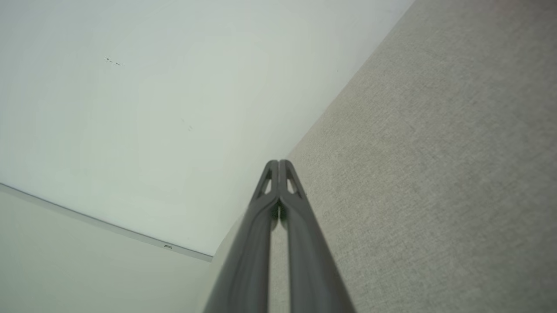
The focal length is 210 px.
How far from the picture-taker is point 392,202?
190 mm

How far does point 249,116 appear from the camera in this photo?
64.2 centimetres

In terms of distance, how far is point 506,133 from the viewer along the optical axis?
13.7 centimetres

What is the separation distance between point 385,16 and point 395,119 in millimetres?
393

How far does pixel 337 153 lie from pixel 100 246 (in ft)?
3.923

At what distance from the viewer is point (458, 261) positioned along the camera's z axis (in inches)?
5.22

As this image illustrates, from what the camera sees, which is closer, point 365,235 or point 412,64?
point 365,235

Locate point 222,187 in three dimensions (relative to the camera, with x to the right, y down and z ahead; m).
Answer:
(-0.215, 0.132, 0.824)

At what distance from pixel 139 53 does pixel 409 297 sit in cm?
70.8

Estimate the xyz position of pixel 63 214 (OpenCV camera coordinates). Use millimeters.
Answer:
(-985, 285, 930)

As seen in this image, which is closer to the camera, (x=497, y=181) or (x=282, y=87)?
(x=497, y=181)

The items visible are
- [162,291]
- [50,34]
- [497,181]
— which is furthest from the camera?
[162,291]

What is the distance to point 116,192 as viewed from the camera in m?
0.865

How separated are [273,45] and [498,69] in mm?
460

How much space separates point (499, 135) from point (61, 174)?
1.228 m

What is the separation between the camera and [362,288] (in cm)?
18.2

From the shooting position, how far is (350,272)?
19.8 centimetres

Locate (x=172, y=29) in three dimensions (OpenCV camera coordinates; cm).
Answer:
(-25.7, -30.5, 51.2)

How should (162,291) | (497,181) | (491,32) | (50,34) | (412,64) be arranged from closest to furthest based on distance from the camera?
(497,181) < (491,32) < (412,64) < (50,34) < (162,291)

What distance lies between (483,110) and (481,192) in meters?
0.066

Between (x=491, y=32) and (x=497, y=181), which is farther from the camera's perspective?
(x=491, y=32)

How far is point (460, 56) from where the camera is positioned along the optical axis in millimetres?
194

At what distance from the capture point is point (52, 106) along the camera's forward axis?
2.106 feet
